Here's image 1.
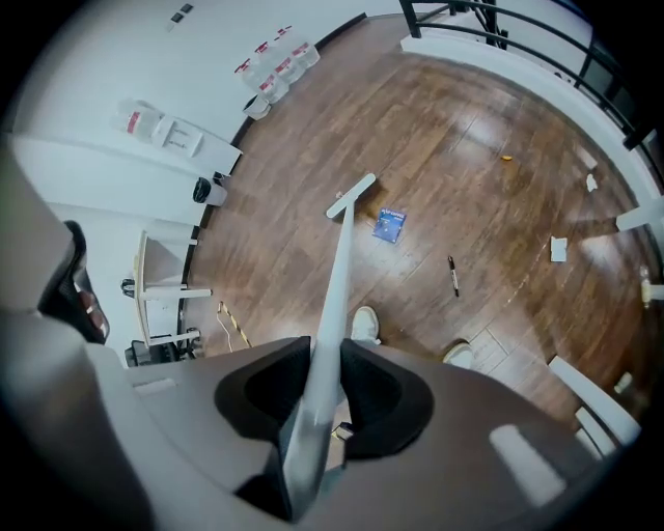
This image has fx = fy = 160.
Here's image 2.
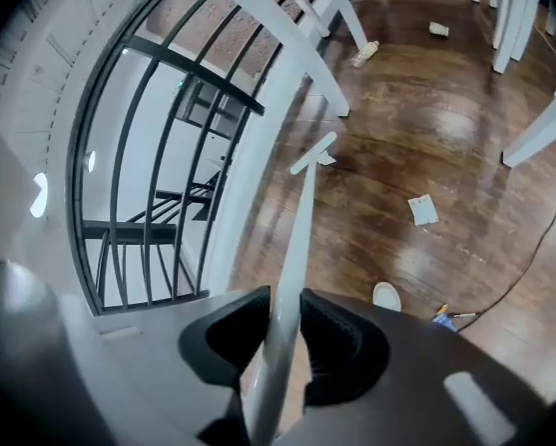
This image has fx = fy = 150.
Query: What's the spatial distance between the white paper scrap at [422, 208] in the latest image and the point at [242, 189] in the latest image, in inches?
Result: about 36.1 in
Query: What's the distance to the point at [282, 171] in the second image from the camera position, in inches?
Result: about 32.4 in
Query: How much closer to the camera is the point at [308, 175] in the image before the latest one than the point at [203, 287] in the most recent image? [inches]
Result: 16.3 in
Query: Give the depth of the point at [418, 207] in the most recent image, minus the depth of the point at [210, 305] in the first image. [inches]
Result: -41.3 in
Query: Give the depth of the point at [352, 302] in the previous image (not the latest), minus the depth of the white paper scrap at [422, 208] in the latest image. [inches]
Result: 10.1 in
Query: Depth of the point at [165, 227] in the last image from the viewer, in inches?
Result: about 65.7 in
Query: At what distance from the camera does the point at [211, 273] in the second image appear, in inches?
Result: about 45.3 in
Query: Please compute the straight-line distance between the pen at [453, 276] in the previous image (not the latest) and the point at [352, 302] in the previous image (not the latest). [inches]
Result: about 16.0 in
